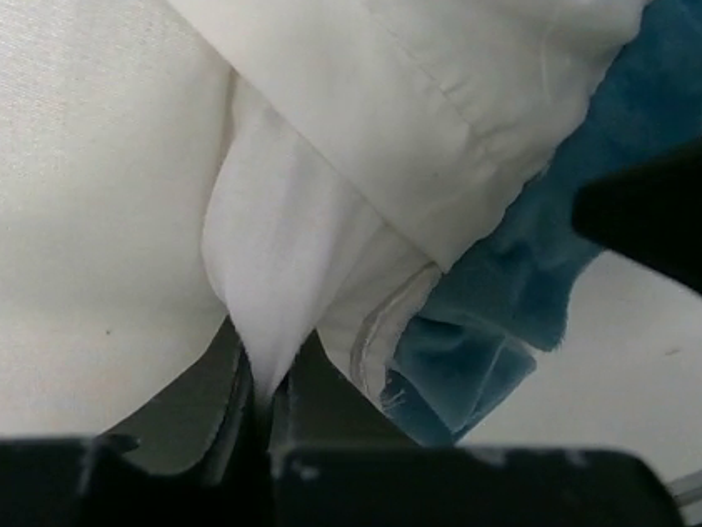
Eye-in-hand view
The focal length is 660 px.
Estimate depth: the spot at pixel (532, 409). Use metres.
0.31 metres or so.
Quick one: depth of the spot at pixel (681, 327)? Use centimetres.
31 centimetres.
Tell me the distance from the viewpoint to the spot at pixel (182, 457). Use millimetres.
Approximately 67 millimetres.
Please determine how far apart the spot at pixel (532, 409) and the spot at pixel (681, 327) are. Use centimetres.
They're about 8 centimetres apart.
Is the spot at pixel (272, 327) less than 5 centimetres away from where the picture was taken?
no
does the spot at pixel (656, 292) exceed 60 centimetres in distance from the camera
no
